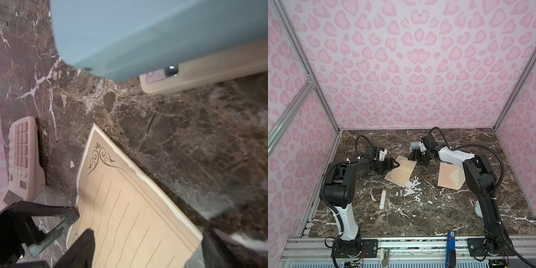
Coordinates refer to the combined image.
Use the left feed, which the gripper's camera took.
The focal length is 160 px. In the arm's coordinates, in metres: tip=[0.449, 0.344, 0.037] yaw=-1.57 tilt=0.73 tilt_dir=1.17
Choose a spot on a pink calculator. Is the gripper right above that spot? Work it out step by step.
Pink calculator: pixel (25, 159)
Where the gripper would land: (167, 203)
Error right in the picture ≈ -0.234 m
Error up in the picture ≈ -0.019 m, ignoring height (the point only appears above the landing spot because of the viewpoint)
Picture right, in the arm's axes = (cos(yaw), sin(yaw)) = (cos(-1.57), sin(-1.57)) = (0.001, -1.000)
Picture up, in the arm's axes = (-sin(yaw), cos(yaw)) = (1.000, 0.001)
Move = error right * picture right + error up * picture up = -0.234 * (0.001, -1.000) + (-0.019) * (1.000, 0.001) = (-0.019, 0.234) m
Goal = tip + move = (0.449, 0.344) + (-0.019, 0.234) = (0.430, 0.578) m
Distance to move = sqrt((-0.019)^2 + 0.234^2) = 0.235 m
Lined up (within 0.02 m)? 0.235 >= 0.02, so no
